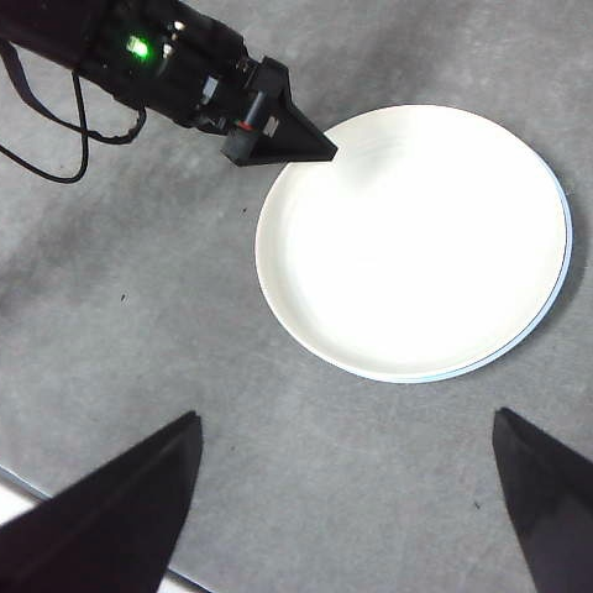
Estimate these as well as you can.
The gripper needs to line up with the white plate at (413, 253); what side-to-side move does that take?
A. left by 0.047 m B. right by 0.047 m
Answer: B
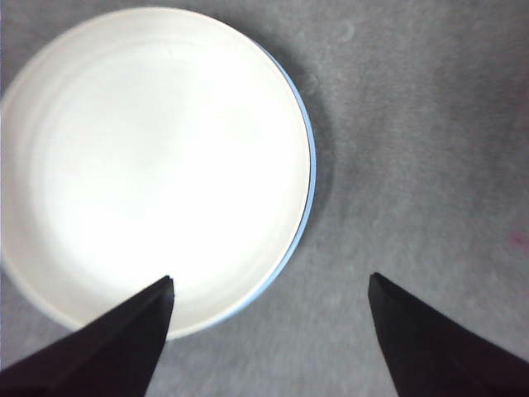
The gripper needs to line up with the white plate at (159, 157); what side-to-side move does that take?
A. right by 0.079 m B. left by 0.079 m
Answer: B
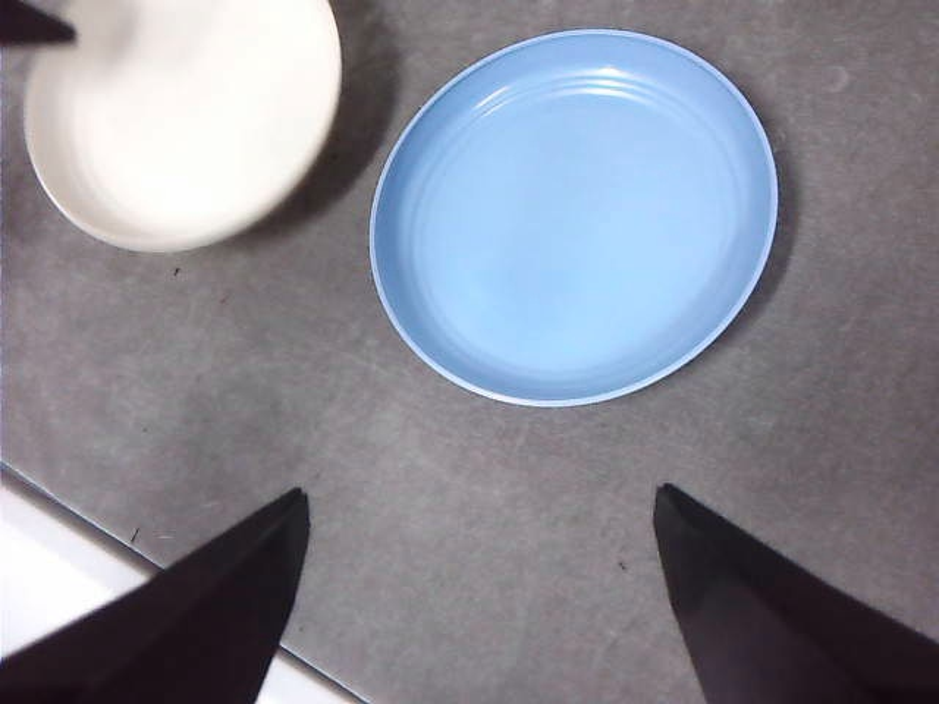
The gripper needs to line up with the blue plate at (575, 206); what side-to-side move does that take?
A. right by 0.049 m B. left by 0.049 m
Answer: A
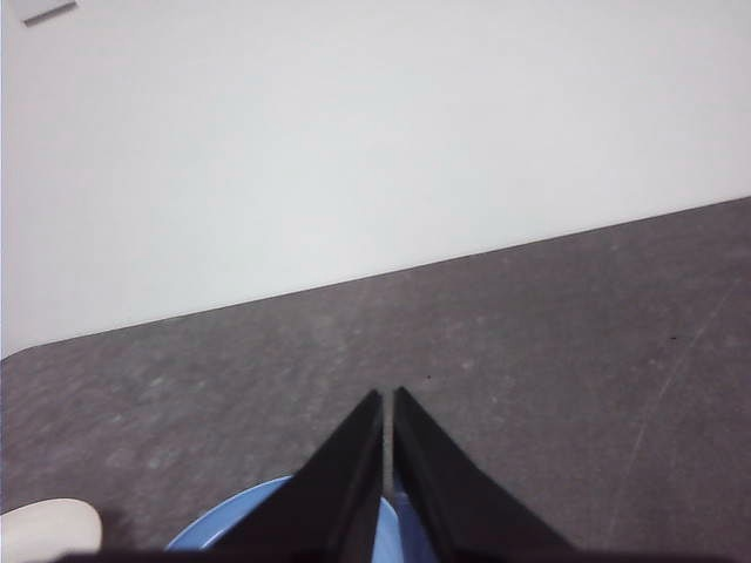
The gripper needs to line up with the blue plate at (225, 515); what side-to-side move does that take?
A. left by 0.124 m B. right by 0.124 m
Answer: A
